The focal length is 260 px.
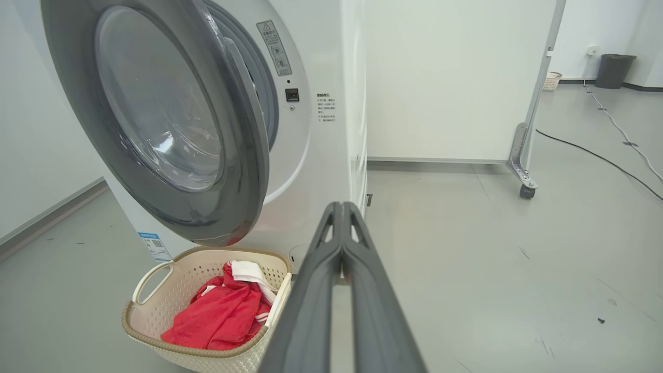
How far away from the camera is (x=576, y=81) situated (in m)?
2.303

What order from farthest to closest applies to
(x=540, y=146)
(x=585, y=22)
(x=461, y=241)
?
(x=585, y=22) → (x=540, y=146) → (x=461, y=241)

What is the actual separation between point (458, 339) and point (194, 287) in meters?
0.570

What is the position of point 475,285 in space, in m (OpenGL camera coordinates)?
(0.344, -0.234, -0.592)

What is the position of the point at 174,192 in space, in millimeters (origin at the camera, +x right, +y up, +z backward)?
(-293, -13, -483)

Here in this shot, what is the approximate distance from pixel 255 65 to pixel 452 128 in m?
0.800

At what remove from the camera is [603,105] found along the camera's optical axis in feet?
5.516

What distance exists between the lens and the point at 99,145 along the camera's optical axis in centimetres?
47.2

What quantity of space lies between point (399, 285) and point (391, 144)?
0.595 metres

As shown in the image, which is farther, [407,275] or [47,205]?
[47,205]

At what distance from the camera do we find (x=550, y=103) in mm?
1795

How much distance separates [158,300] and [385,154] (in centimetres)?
88.2

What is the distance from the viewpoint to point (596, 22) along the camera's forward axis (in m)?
2.036

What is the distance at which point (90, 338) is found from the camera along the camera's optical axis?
54.5cm

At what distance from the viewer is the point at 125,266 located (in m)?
0.741

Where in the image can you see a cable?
[598,156]

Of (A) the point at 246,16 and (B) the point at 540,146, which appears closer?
(A) the point at 246,16

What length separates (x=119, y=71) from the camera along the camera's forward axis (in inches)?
17.22
